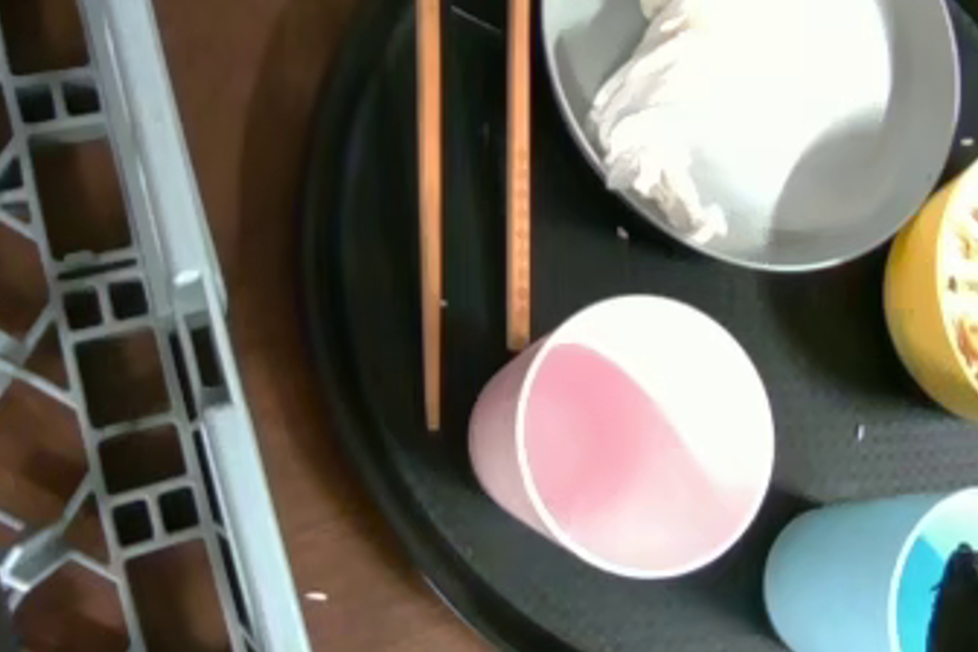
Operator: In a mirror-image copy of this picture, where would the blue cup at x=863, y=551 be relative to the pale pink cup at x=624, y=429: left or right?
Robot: Left.
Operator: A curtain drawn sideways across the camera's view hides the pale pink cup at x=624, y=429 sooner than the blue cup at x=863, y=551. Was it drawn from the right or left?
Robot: Left.
